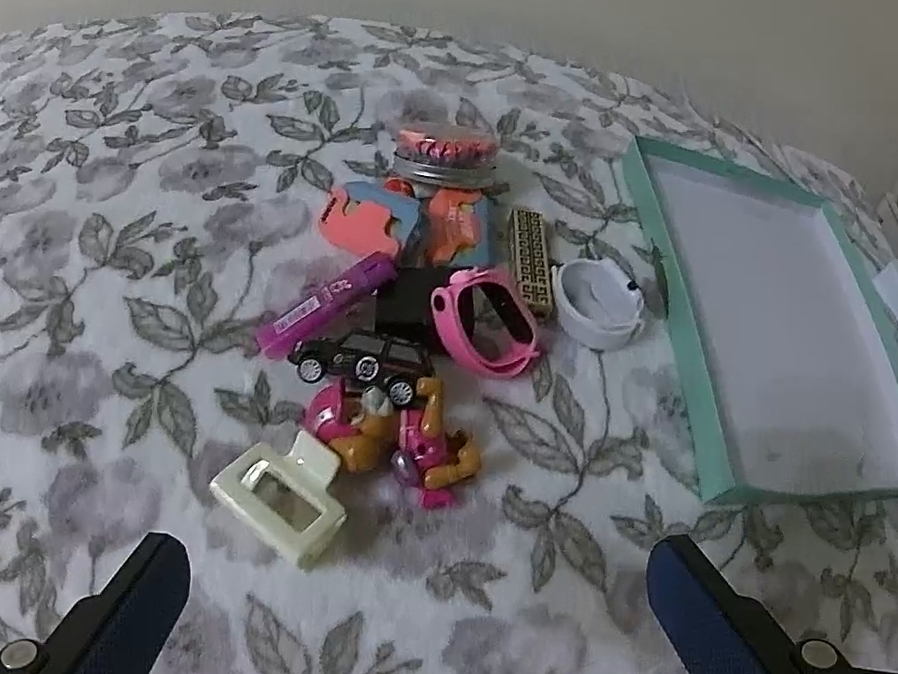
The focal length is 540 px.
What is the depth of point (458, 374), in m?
0.284
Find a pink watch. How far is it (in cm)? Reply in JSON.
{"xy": [453, 304], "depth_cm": 25.2}
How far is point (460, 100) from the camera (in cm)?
39.8
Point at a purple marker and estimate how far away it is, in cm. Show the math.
Position in the image: (370, 271)
Endpoints: (260, 349), (393, 260)
Span in pixels = √((393 - 260)² + (349 - 260)²) = 160 px
Actual span ≈ 8.1 cm
Distance from the camera = focal length · actual span / span in pixels = 540 · 8.1 / 160 = 27.3 cm
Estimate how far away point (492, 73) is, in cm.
44.8
